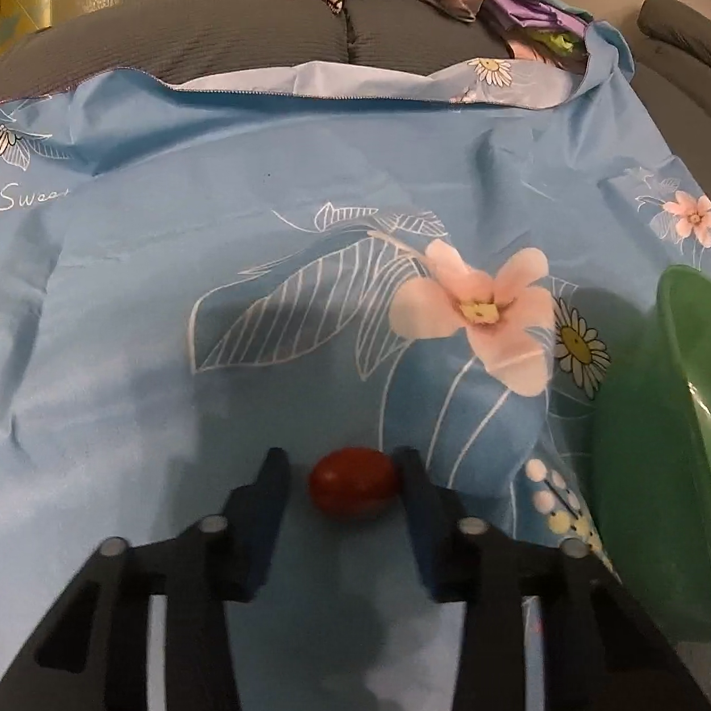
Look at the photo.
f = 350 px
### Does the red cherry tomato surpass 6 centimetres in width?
no

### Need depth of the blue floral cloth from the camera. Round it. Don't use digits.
twelve centimetres

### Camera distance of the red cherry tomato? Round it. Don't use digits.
eleven centimetres

